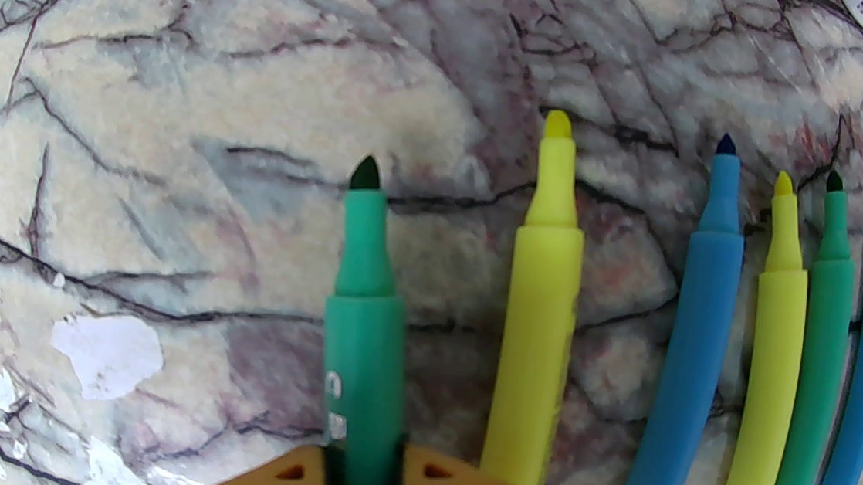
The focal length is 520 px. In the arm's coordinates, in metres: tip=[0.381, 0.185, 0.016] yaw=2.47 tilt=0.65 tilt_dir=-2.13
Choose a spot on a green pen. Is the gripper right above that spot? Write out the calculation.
Green pen: at (365, 313)
Going straight down, the gripper lands at: (378, 429)
Gap right in the picture ≈ -0.001 m
Gap up in the picture ≈ 0.024 m
Picture right, in the arm's axes = (cos(yaw), sin(yaw)) = (cos(2.47), sin(2.47)) = (-0.783, 0.622)
Picture up, in the arm's axes = (-sin(yaw), cos(yaw)) = (-0.622, -0.783)
Move = gap right × picture right + gap up × picture up = -0.001 × (-0.783, 0.622) + 0.024 × (-0.622, -0.783) = (-0.014, -0.019) m
New position = tip + move = (0.381, 0.185) + (-0.014, -0.019) = (0.367, 0.166) m
Length of the move = √((-0.014)² + (-0.019)²) = 0.024 m
Lined up (within 0.02 m)? 0.024 ≥ 0.02, so no
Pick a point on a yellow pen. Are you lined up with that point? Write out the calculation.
Yellow pen: at (547, 259)
Going straight down, the gripper lands at: (378, 429)
Gap right in the picture ≈ 0.034 m
Gap up in the picture ≈ 0.032 m
Picture right, in the arm's axes = (cos(yaw), sin(yaw)) = (cos(2.47), sin(2.47)) = (-0.783, 0.622)
Picture up, in the arm's axes = (-sin(yaw), cos(yaw)) = (-0.622, -0.783)
Move = gap right × picture right + gap up × picture up = 0.034 × (-0.783, 0.622) + 0.032 × (-0.622, -0.783) = (-0.047, -0.004) m
New position = tip + move = (0.381, 0.185) + (-0.047, -0.004) = (0.334, 0.181) m
Length of the move = √((-0.047)² + (-0.004)²) = 0.047 m
Lined up (within 0.02 m)? 0.047 ≥ 0.02, so no
